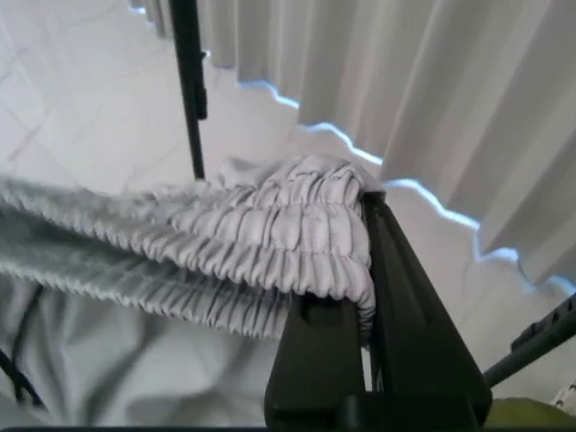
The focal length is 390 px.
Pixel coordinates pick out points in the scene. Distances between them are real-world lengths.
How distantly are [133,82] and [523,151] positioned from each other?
58.42 inches

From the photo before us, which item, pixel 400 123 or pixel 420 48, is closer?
pixel 420 48

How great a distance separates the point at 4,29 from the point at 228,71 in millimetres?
1030

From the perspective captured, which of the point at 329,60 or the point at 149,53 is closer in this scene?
the point at 329,60

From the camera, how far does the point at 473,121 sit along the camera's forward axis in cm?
107.1

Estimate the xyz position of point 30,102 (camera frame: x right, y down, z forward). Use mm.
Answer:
(-963, -426, 1520)

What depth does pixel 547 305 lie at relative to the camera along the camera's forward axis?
1084mm

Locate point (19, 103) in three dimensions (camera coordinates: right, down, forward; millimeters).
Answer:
(-994, -418, 1507)

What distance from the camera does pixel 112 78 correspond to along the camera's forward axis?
1653 millimetres

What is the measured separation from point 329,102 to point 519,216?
0.78 meters

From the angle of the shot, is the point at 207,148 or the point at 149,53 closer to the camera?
the point at 207,148

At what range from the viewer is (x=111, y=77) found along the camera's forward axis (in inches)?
65.29

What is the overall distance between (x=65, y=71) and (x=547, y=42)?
173.8 cm

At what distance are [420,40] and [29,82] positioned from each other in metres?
1.49

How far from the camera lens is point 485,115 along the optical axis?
3.380 ft

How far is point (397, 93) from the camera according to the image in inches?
48.38

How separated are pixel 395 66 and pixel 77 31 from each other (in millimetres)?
1535

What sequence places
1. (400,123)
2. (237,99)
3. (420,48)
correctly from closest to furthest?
1. (420,48)
2. (400,123)
3. (237,99)

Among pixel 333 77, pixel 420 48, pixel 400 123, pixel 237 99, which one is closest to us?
pixel 420 48

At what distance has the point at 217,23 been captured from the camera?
1618 millimetres

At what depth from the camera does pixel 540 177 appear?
951 mm

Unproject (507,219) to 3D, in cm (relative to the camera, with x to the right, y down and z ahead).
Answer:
(64.1, 0.9, 108.1)

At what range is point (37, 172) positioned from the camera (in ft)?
4.28
